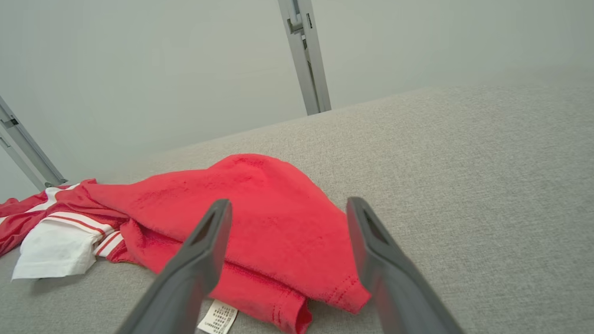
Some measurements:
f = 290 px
**Need depth of the red hem seen at (337, 296) from the camera. Use cm.**
17.3 cm.

**I'd like to know the distance between the surface at (176, 68) and the shirt seen at (249, 207). Use cm.**
72.3 cm.

**Would the surface at (176, 68) be farther from the viewpoint than the shirt seen at (249, 207)?**
Yes.

**Depth of the surface at (330, 88) from the viewer? Use cm.**
84.2 cm.

**Tell me how far into the scene the surface at (363, 313) sits, measured from the camera. Use cm.**
19.8 cm.

